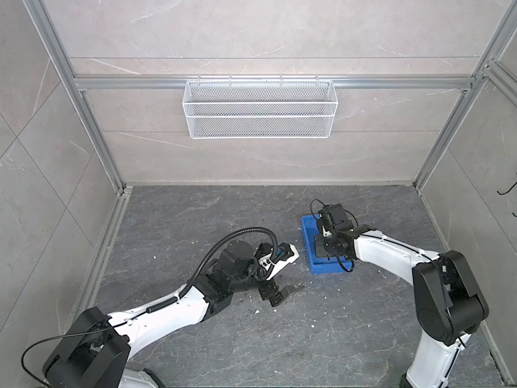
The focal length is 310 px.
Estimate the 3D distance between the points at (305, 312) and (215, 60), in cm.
76.9
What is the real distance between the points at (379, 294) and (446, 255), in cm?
44.8
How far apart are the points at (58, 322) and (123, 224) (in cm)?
35.8
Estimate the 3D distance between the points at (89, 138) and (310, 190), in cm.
80.7
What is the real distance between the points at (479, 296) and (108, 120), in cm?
110.8
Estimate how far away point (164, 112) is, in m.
1.028
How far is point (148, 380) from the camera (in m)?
0.635
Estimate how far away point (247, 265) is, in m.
0.655
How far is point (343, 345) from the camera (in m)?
0.850
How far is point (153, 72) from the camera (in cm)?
92.8
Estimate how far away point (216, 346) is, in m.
0.848
